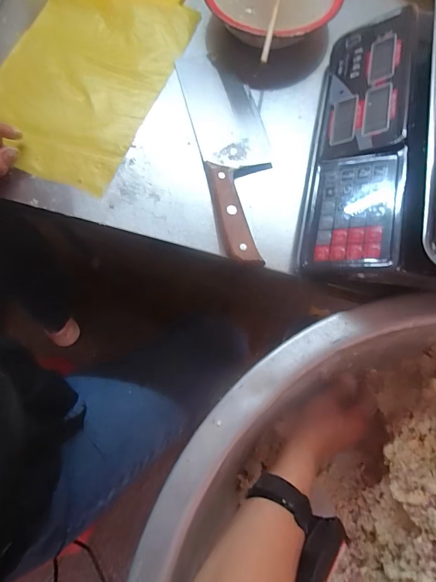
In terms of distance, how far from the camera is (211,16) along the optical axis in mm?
498

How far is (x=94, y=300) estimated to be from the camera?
1.030m

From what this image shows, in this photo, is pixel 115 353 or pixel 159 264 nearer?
pixel 159 264

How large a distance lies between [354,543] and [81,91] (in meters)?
0.660

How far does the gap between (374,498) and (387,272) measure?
0.983 feet

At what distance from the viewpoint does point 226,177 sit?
41.4cm

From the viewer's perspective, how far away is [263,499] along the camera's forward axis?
357 mm

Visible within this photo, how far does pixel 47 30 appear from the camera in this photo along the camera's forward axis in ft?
1.643

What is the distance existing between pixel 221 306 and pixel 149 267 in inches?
8.60

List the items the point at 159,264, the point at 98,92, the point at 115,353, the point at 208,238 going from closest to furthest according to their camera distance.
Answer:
1. the point at 208,238
2. the point at 98,92
3. the point at 159,264
4. the point at 115,353

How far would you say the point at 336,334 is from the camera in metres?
0.359

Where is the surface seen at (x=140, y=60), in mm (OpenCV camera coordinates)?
(-103, -305, 493)

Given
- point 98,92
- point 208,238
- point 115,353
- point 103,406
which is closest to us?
point 208,238

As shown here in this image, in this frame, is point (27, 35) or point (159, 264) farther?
point (159, 264)

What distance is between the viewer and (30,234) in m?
0.862

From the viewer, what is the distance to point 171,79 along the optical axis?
0.482 metres

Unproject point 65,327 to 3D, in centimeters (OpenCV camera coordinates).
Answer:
(-43.3, 10.2, 105.4)

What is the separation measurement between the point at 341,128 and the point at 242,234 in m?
0.162

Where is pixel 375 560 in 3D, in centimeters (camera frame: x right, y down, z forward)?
(19.3, 33.0, 45.6)

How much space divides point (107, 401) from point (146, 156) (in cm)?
34.0

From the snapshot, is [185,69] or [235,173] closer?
[235,173]

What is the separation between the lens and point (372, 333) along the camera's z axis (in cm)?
36.6

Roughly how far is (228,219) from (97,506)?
0.397 m
